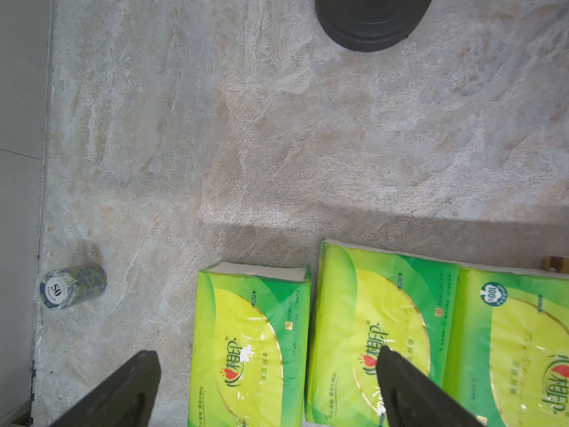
Which is closer: the green packs @ x=251, y=332, the spot at pixel x=443, y=20?
Weighing the green packs @ x=251, y=332 against the spot at pixel x=443, y=20 for camera distance, the nearer is the green packs @ x=251, y=332.

Estimate the distance from the camera to the spot at pixel x=530, y=148.
The camera is separated from the spot at pixel x=530, y=148 by 23.9 centimetres.

Please tell me the depth of the spot at pixel x=392, y=72 as seen from the camera.
The spot at pixel x=392, y=72 lies at roughly 25.0 centimetres from the camera.

does the spot at pixel x=81, y=218 exceed 20 centimetres in distance from the camera
Yes.

Where along the depth axis is the spot at pixel x=371, y=52, counting from the camera?
The distance from the camera to the spot at pixel x=371, y=52 is 25.3 centimetres.

Report the point-to-point distance between the spot at pixel x=371, y=52 and the green packs @ x=251, y=332.
Measured in 3D, the distance from the spot at pixel x=371, y=52 to the green packs @ x=251, y=332 is 27.2 centimetres.

Quick one: depth of the spot at pixel x=118, y=116?
The spot at pixel x=118, y=116 lies at roughly 26.9 centimetres from the camera.

